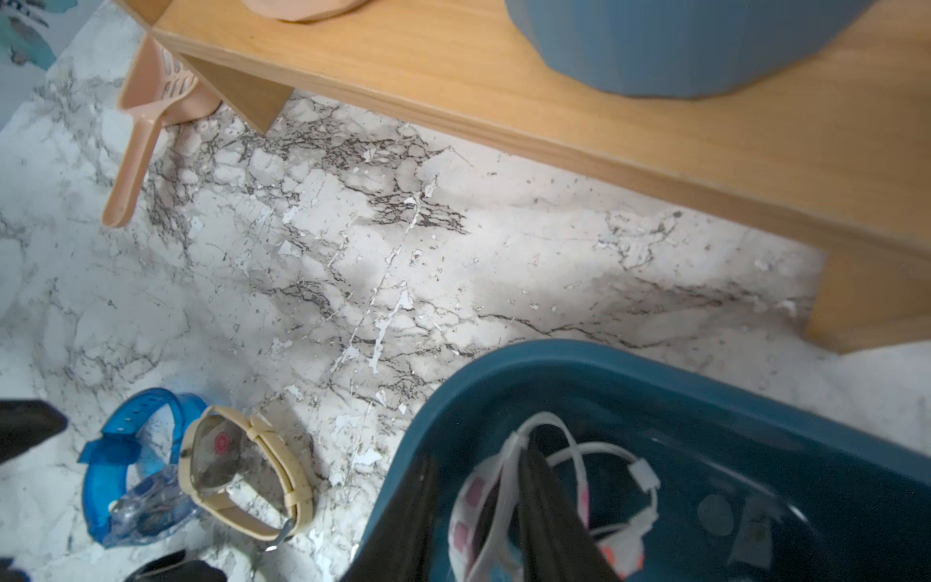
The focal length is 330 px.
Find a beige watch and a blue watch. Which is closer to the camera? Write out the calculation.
Beige watch: pixel (218, 433), depth ≈ 17.0 cm
Blue watch: pixel (134, 518), depth ≈ 14.8 cm
Compare the depths: 14.8 < 17.0
Closer to the camera: blue watch
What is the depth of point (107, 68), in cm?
33.3
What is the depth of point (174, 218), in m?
0.247
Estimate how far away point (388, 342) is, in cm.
17.8
